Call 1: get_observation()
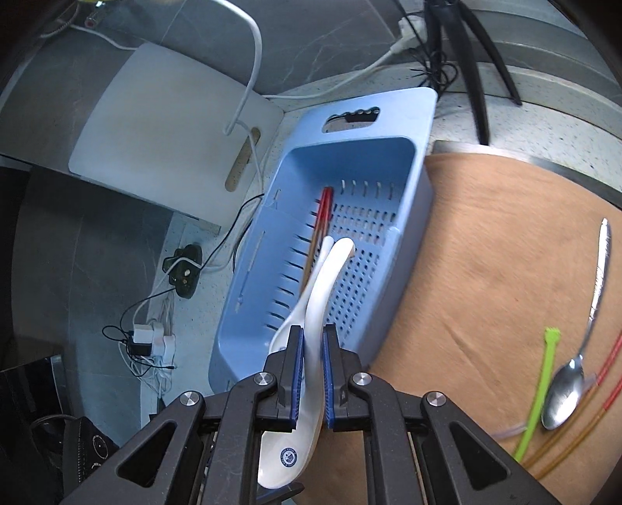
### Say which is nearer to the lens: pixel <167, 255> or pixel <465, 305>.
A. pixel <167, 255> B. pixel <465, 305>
B

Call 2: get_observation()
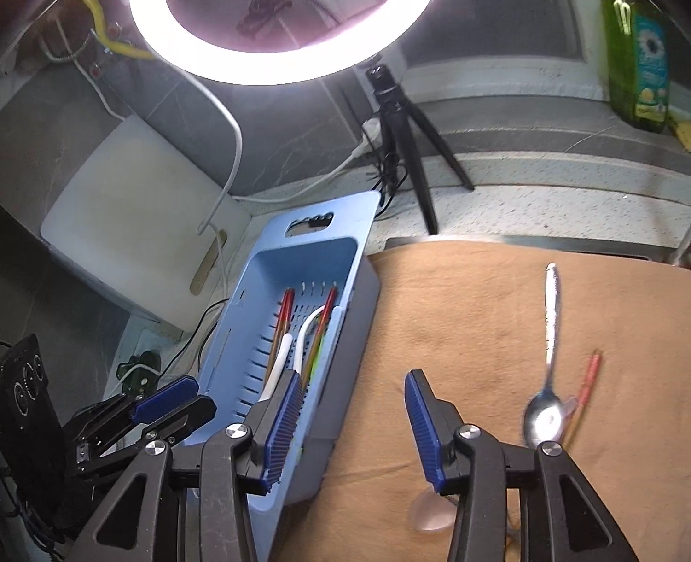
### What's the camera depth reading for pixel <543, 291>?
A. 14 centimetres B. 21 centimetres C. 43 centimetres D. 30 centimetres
B

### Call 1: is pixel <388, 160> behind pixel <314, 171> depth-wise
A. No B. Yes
A

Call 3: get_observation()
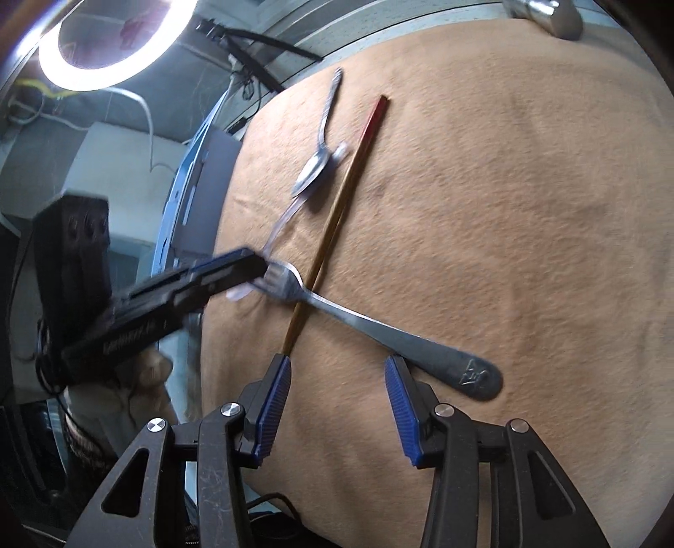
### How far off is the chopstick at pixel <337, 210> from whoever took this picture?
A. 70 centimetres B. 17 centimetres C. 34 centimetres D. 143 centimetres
B

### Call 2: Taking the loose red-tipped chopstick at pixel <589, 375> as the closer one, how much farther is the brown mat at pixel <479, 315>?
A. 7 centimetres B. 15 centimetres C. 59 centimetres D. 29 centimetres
A

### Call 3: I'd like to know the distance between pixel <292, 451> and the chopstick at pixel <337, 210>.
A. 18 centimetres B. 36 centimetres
A

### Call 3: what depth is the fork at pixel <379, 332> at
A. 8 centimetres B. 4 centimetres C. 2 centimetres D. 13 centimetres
D

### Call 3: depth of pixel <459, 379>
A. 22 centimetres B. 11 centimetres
B

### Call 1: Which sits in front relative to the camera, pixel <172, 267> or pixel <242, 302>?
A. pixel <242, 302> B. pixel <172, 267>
A

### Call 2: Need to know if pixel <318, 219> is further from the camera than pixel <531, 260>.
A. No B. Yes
B

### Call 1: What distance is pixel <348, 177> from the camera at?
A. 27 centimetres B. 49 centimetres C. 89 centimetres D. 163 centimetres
A

